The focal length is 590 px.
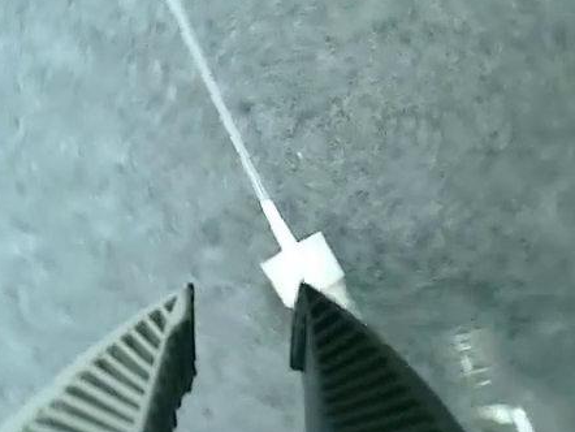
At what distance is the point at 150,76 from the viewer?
184 millimetres

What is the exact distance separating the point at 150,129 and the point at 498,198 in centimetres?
11.3

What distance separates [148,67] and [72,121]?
0.098 ft

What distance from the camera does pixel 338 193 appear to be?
0.193 metres

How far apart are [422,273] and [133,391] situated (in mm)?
121

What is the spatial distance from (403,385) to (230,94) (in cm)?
11.6

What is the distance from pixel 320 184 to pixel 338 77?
0.113 ft

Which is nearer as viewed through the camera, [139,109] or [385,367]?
[385,367]

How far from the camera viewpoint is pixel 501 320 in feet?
0.645

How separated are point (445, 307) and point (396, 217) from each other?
0.034m

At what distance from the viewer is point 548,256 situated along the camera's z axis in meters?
0.195

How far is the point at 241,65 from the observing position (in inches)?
7.33

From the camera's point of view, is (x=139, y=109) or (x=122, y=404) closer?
(x=122, y=404)

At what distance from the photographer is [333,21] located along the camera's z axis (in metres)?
0.188

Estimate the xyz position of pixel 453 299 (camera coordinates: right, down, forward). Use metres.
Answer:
(0.054, 0.027, 0.196)

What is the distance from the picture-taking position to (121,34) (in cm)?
18.2

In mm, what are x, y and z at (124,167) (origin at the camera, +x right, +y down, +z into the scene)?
(-52, -16, 186)

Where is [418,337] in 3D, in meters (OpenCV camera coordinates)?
(0.043, 0.040, 0.197)

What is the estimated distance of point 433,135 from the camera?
192 millimetres

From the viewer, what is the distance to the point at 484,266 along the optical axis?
0.640 ft

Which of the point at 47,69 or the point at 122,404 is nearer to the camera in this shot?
the point at 122,404
